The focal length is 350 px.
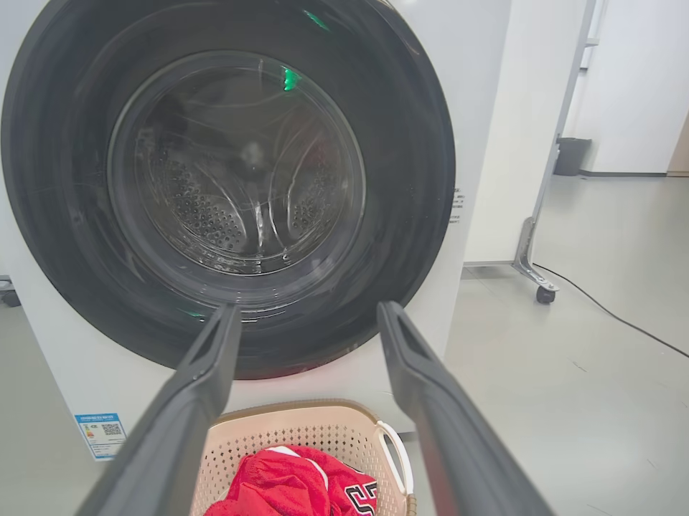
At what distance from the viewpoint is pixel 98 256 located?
1.201 ft

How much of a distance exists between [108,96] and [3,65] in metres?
0.091

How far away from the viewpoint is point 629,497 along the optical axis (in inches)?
21.49

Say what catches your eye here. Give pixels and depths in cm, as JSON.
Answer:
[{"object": "steel drum", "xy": [237, 180], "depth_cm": 41.7}]

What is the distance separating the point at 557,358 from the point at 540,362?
0.150 feet

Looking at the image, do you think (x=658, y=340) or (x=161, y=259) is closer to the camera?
(x=161, y=259)

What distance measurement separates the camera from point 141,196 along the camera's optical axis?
388 mm

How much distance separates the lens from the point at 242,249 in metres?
0.446

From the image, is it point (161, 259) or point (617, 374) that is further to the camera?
point (617, 374)

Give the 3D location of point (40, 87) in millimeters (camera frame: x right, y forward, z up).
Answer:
(-269, 281, 153)

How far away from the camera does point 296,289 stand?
443mm

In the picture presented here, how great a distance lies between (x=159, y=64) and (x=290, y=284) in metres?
0.273

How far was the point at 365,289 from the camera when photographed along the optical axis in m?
0.420

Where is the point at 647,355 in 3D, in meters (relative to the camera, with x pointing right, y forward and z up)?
(0.691, 0.845, -0.225)

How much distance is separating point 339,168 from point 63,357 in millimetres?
421

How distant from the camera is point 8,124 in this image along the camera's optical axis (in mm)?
283

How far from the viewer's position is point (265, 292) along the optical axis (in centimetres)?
44.3

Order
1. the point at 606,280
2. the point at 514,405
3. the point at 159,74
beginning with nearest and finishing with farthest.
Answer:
the point at 159,74 → the point at 514,405 → the point at 606,280
